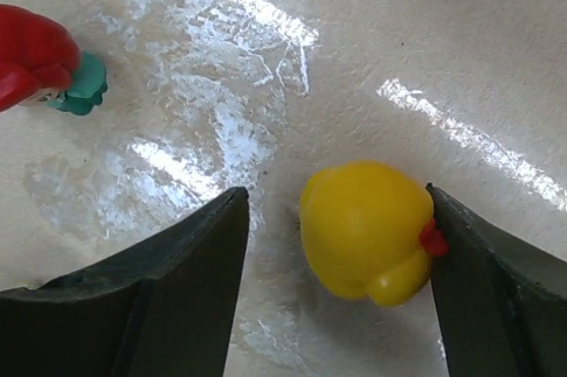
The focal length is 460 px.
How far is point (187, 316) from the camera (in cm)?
8.9
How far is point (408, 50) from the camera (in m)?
0.165
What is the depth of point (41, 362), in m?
0.051
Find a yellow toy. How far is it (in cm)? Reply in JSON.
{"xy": [371, 238], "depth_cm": 11.3}
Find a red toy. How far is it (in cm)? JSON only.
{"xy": [15, 57], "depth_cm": 13.4}
